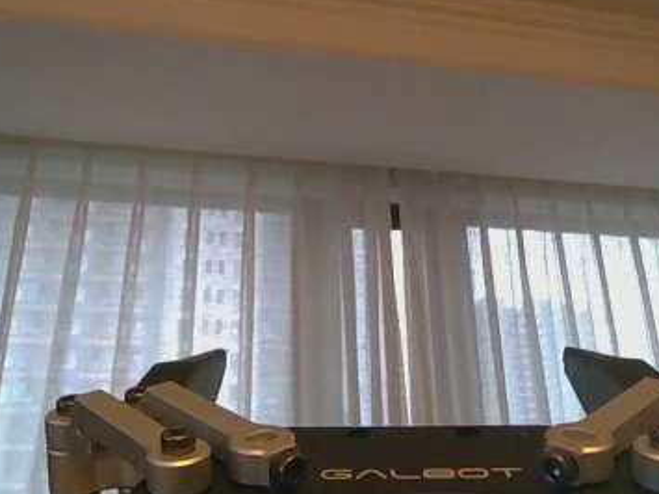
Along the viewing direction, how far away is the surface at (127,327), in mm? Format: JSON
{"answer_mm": 2391}
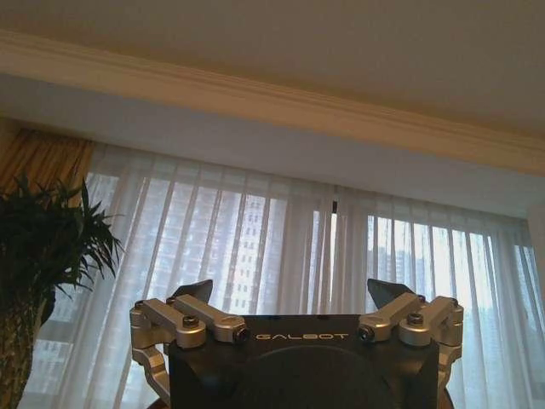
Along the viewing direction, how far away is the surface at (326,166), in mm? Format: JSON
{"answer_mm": 2264}
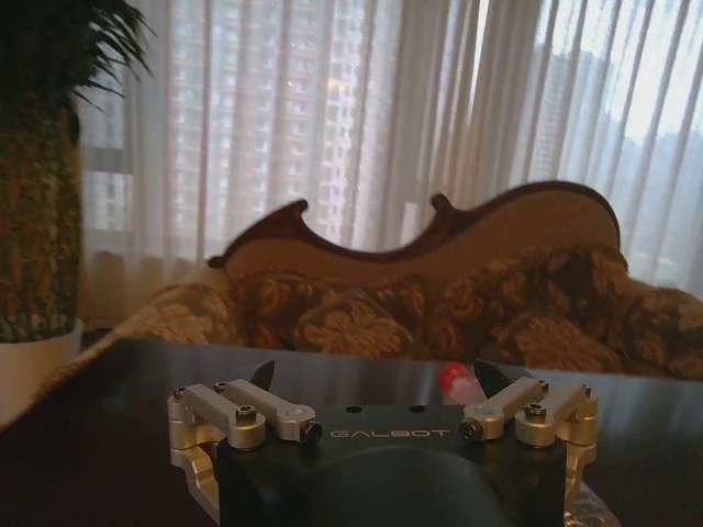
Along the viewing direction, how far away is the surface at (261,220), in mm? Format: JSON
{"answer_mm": 1653}
